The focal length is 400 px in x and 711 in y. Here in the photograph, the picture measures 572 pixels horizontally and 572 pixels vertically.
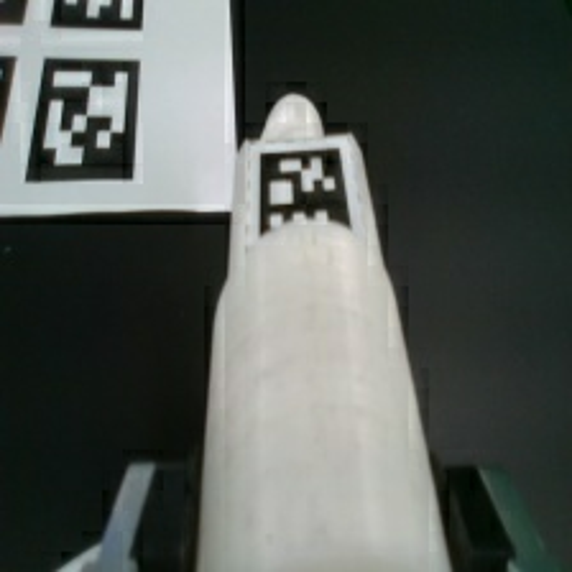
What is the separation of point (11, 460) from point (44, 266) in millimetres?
47

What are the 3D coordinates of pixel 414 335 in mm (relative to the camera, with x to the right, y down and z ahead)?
(57, 14, 184)

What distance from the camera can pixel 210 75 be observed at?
21.6 centimetres

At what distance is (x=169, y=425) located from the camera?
0.156m

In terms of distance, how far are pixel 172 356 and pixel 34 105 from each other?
10.2 centimetres

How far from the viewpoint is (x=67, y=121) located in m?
0.193

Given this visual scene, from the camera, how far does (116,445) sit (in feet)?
0.495

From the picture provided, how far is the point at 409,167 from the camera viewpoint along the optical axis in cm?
21.6

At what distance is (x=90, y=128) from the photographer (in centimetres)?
19.4

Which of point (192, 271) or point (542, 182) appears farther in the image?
point (542, 182)

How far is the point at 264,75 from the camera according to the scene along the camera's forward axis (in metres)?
0.223

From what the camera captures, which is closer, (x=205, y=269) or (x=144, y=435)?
(x=144, y=435)

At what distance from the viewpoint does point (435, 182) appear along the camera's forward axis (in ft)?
0.705

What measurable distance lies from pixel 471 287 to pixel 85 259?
0.581 feet

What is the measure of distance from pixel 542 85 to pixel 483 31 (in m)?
0.040

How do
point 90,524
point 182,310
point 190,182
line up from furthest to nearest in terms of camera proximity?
point 190,182 → point 182,310 → point 90,524

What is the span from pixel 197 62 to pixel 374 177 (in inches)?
3.95

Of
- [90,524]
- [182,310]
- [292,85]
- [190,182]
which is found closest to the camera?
[90,524]

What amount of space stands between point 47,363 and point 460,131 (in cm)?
21.5

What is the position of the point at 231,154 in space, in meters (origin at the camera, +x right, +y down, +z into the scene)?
(-0.030, -0.036, 0.201)

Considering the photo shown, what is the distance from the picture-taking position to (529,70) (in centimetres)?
25.5

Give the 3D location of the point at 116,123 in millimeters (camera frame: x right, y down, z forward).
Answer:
(-85, -43, 197)

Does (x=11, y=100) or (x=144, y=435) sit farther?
(x=11, y=100)
